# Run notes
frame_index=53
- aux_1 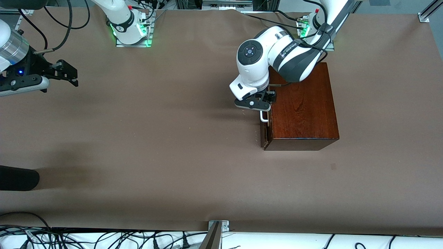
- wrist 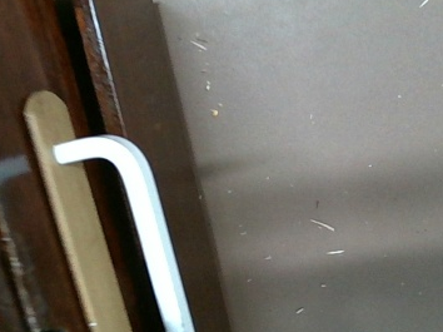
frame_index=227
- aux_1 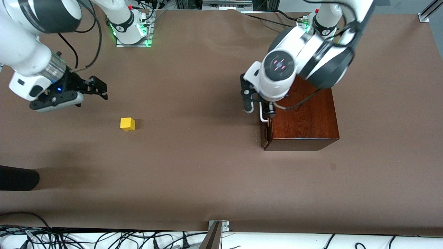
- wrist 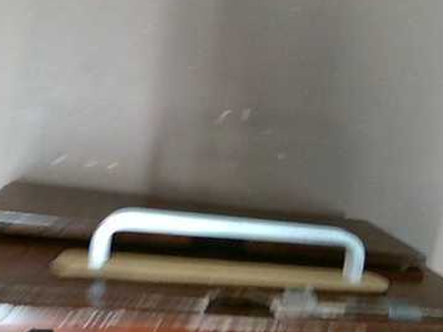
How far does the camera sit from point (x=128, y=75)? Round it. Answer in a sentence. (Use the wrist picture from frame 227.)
The depth is 41 cm.

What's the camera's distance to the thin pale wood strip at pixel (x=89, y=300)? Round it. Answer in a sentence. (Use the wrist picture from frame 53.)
It's 18 cm away.

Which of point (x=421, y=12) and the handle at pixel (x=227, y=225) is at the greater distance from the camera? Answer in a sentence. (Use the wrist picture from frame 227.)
The more distant is point (x=421, y=12).

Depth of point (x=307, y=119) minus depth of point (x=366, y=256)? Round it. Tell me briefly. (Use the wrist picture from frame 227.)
Around 12 cm deeper.

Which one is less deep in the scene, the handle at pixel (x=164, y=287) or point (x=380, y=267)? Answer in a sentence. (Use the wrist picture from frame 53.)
The handle at pixel (x=164, y=287) is nearer the lens.

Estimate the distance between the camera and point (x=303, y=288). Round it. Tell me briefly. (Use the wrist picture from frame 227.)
Roughly 28 cm from the viewpoint.

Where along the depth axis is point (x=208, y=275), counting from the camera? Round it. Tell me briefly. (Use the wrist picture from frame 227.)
About 28 cm from the camera.

